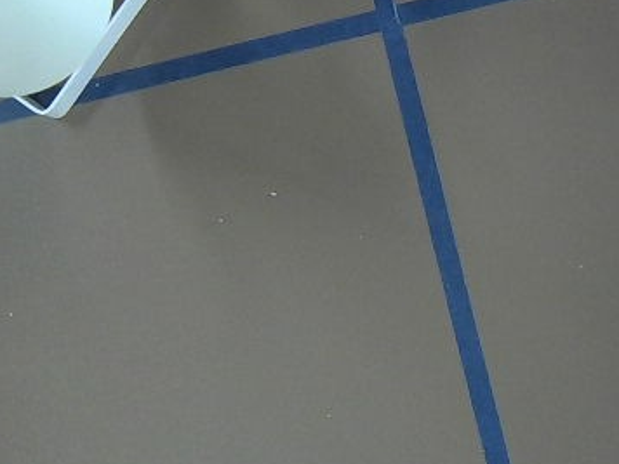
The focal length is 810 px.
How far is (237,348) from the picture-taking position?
360 millimetres

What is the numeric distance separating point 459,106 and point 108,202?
0.160 m

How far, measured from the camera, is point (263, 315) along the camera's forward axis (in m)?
0.359

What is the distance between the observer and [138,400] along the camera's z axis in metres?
0.367

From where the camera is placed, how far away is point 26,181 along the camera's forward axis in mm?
373

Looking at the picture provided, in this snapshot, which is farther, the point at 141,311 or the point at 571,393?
the point at 141,311

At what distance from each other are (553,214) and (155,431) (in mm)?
197

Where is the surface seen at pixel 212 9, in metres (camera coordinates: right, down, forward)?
(-0.042, -0.098, 0.360)

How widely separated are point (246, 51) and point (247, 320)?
0.118m

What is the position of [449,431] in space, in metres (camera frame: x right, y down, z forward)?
(0.060, 0.086, 0.348)

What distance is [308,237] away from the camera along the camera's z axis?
35.5 centimetres

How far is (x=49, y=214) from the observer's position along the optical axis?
1.219 ft

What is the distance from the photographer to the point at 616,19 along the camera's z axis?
1.098 feet

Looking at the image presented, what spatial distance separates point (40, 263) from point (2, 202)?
0.105 feet

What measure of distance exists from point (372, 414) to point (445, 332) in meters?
0.047

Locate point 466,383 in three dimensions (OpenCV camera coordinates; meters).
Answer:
(0.068, 0.065, 0.346)

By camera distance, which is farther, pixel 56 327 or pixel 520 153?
pixel 56 327

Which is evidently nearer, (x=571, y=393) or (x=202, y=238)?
(x=571, y=393)

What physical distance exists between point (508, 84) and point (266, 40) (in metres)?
0.107

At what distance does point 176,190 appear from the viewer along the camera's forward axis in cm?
36.3

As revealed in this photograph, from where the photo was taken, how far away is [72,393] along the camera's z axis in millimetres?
371
